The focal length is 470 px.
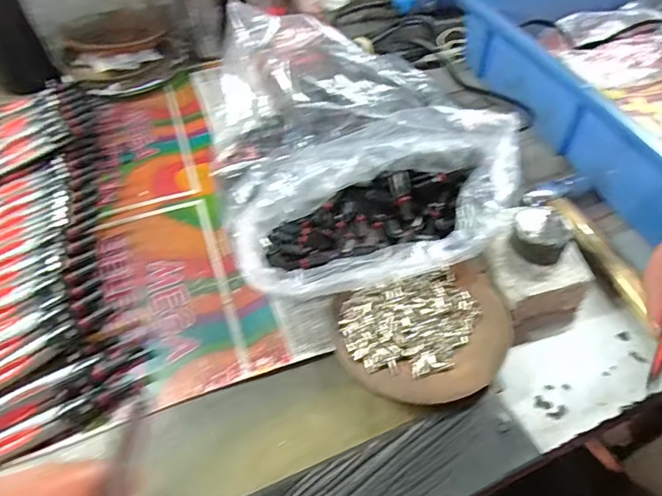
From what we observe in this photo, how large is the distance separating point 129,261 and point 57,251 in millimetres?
48

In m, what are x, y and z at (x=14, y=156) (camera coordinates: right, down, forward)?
(-0.273, -0.079, 0.412)

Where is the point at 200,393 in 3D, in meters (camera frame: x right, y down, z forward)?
(-0.081, 0.090, 0.290)

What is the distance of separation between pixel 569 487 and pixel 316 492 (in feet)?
1.67

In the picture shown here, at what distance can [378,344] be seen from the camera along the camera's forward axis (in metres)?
0.30

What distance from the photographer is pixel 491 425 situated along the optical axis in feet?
0.86

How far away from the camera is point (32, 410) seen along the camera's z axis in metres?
0.28

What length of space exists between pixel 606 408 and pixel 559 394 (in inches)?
1.07

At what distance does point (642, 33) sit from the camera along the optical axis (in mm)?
531

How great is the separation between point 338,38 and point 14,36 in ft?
1.15

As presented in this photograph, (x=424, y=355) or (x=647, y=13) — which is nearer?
(x=424, y=355)

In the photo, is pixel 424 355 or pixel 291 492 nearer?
pixel 291 492

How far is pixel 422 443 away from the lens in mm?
260

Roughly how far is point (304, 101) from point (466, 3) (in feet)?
0.76

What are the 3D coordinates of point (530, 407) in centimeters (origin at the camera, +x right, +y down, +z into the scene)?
(12.2, 9.8, 28.2)

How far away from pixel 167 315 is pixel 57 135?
8.10 inches

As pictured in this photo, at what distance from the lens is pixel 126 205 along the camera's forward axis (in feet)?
1.33

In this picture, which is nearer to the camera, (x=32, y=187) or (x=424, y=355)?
(x=424, y=355)

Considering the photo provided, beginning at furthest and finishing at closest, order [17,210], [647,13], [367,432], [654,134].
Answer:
1. [647,13]
2. [654,134]
3. [17,210]
4. [367,432]

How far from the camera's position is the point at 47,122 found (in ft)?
1.40

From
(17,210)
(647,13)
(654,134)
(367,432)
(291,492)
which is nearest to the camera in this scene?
(291,492)

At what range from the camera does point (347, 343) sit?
0.977 feet

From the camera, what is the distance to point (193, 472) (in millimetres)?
259
